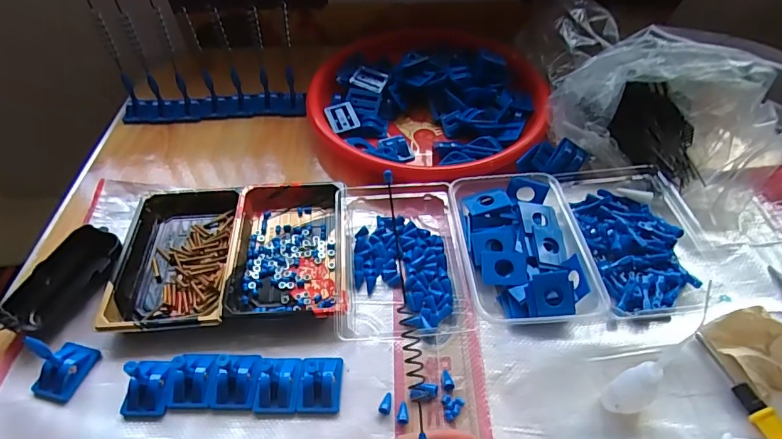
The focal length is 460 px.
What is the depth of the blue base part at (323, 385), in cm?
36.8
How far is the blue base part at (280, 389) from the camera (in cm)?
36.5
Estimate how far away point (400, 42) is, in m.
0.55
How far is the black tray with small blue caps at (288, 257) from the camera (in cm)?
44.7
